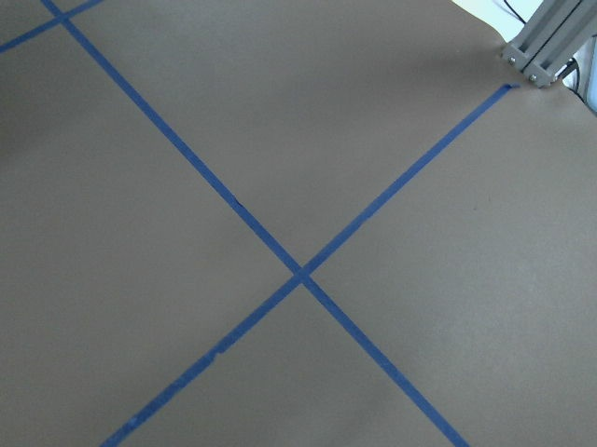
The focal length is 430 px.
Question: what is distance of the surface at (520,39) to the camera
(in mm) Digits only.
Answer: 499

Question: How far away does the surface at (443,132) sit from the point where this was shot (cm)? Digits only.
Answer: 48.4

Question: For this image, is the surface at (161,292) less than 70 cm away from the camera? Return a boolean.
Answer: True

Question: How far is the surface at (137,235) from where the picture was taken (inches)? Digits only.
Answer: 15.9

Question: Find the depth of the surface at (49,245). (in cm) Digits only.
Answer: 39.1

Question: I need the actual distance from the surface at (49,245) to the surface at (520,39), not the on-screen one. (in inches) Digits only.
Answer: 21.5

